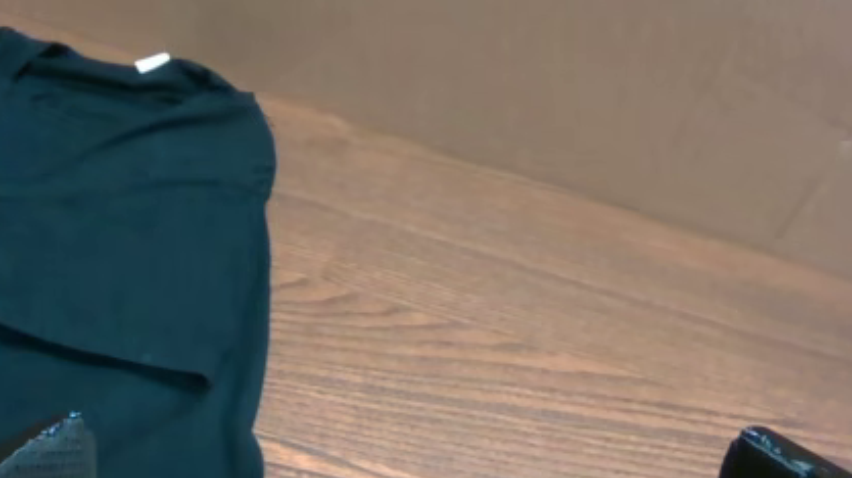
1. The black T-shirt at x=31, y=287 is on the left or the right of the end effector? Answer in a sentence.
With the gripper as reference, the black T-shirt at x=31, y=287 sits to the left.
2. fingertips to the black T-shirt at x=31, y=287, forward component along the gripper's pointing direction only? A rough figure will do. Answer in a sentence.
Counting only the direction the gripper points, the black T-shirt at x=31, y=287 is ahead of the jaw tips by 7 inches.
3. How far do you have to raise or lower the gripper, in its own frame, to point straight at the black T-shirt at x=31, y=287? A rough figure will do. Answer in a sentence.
The up/down move of the end effector in its own frame that lines it up with the black T-shirt at x=31, y=287 is 4 inches down.
